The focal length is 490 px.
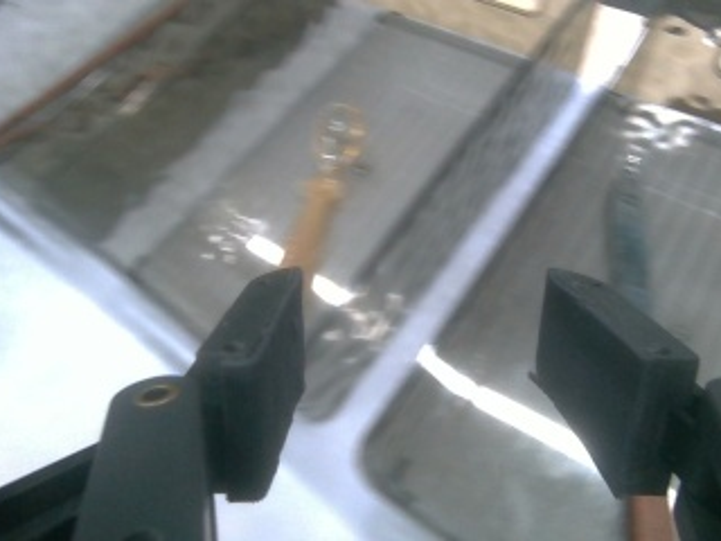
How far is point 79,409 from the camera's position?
0.253m

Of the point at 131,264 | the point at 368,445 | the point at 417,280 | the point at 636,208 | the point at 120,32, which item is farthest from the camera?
the point at 120,32

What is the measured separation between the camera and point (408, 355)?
237 mm

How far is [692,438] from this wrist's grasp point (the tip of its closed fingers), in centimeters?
6.0

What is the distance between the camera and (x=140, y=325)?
27.0cm

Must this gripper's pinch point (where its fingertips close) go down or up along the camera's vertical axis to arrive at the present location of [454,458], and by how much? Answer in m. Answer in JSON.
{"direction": "down", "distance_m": 0.075}

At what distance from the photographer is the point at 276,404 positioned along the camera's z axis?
0.078 metres

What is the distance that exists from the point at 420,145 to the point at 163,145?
0.169m

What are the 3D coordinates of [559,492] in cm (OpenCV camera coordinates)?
(8.2, 9.1, 19.8)

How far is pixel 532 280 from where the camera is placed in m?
0.243

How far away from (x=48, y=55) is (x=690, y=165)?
1.431ft

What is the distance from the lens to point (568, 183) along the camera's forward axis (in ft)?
0.870

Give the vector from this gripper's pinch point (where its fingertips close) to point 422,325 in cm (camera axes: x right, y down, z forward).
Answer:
(1.8, 2.1, 13.1)

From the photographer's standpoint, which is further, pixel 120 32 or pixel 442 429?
pixel 120 32

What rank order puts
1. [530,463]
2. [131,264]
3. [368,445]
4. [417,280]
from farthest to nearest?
[131,264] → [417,280] → [530,463] → [368,445]

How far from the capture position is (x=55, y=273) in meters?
0.296

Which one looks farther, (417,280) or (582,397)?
(417,280)

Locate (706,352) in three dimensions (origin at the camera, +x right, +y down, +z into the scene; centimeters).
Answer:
(15.6, 3.7, 21.3)

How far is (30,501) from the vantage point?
0.060 m

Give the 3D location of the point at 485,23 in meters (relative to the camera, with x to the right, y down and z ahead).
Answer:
(0.081, -0.160, 0.313)

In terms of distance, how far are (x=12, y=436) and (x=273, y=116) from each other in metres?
0.231

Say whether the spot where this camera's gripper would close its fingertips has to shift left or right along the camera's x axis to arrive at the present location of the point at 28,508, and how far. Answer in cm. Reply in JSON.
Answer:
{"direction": "left", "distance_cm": 5.3}

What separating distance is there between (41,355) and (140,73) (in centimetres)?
21.5

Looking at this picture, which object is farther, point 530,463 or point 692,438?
point 530,463

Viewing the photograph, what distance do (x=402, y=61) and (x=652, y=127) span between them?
0.529 ft

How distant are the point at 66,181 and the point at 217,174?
10.5cm

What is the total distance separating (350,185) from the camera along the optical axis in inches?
11.35
